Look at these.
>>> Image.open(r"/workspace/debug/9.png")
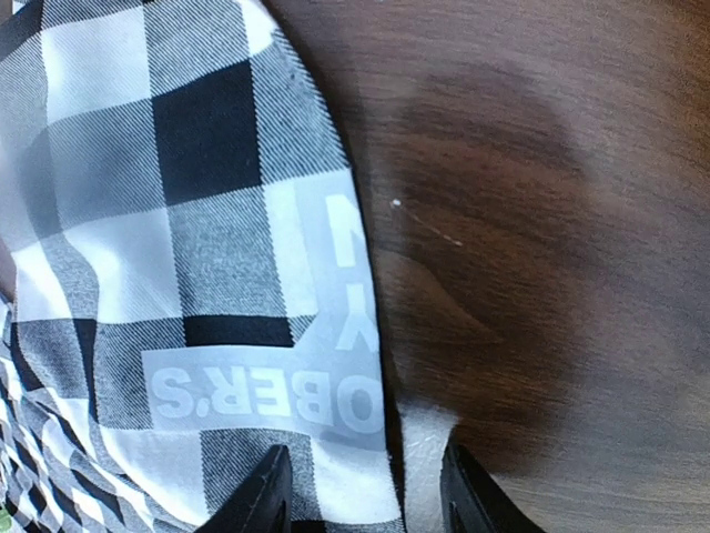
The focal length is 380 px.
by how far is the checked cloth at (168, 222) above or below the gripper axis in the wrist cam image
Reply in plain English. Target offset 58 mm up.
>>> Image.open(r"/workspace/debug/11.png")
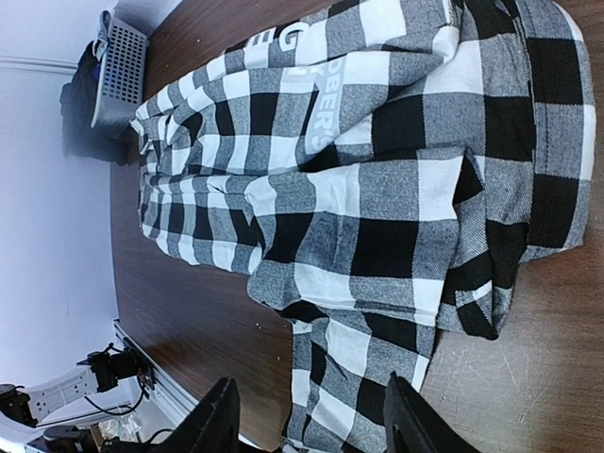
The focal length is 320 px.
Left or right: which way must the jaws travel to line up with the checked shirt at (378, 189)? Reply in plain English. Right!
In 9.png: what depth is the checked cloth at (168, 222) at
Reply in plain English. The checked cloth at (168, 222) sits about 98 mm away.
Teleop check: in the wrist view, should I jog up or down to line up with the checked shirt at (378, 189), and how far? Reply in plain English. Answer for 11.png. Just 27 mm up.
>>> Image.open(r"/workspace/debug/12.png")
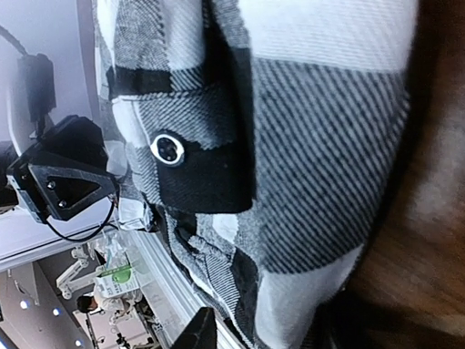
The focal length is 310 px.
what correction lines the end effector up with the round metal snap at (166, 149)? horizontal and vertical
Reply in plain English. Approximately 30 mm left and 53 mm up.
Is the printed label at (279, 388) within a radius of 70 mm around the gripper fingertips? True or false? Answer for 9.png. true
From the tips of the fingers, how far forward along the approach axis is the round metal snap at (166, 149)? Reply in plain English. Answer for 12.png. The round metal snap at (166, 149): 21 mm.
